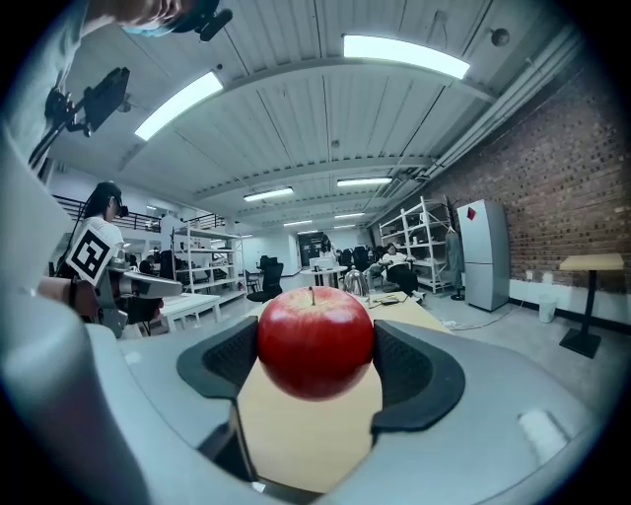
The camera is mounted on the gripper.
Question: The surface at column 189, row 188 is how far from the camera in feet? Return JSON.
Answer: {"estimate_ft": 8.9}

Question: Is the surface at column 339, row 180 nearer than 6 feet to the camera or not? Return JSON.
Answer: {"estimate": false}

Question: How much farther from the camera is the surface at column 228, row 200 than the surface at column 329, row 272 in feet? Return JSON.
Answer: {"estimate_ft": 3.9}

